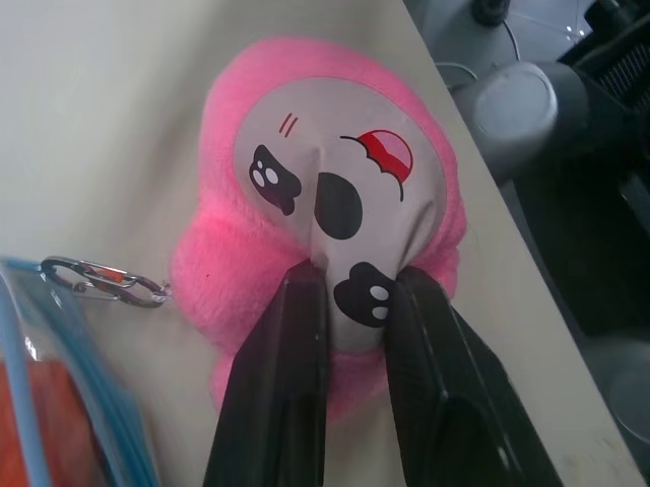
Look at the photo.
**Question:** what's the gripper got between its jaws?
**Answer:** a pink plush toy

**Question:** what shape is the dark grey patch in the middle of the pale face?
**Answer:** a rounded oval

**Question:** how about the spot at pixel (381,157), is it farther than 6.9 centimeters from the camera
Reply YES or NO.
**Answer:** YES

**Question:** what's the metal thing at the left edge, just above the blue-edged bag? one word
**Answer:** carabiner

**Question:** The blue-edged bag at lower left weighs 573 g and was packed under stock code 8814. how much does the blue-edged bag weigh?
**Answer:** The blue-edged bag weighs 573 g.

